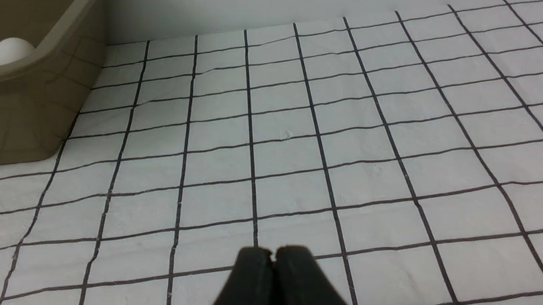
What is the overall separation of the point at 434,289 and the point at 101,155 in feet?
0.84

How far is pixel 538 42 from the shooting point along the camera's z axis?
0.50 metres

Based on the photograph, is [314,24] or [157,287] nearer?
[157,287]

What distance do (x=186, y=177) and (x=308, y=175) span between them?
8.4 centimetres

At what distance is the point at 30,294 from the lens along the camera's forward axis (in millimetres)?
337

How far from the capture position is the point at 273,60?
53.6 cm

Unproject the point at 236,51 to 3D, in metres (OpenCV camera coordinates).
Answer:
(-0.032, -0.095, 0.560)

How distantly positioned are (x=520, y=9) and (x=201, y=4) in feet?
0.97

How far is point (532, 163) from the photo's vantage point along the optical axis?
1.251ft

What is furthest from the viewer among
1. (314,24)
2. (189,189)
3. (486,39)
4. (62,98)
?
(314,24)

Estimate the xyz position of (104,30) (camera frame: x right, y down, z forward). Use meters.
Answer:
(-0.155, -0.113, 0.552)

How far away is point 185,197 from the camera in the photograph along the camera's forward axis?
0.39m

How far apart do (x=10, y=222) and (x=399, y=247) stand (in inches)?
9.73

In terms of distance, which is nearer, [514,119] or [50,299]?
[50,299]

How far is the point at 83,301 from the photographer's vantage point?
330mm

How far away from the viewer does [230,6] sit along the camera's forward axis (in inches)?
23.01

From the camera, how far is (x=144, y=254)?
0.35 meters

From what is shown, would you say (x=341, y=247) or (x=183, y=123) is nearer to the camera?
(x=341, y=247)

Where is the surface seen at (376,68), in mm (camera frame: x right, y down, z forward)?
(87, -70, 502)

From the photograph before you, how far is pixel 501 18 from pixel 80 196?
1.284 feet

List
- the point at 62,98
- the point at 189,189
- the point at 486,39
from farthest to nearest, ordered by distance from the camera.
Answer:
the point at 486,39 > the point at 62,98 > the point at 189,189

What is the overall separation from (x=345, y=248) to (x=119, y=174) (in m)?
0.17

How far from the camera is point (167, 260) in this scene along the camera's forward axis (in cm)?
34.8
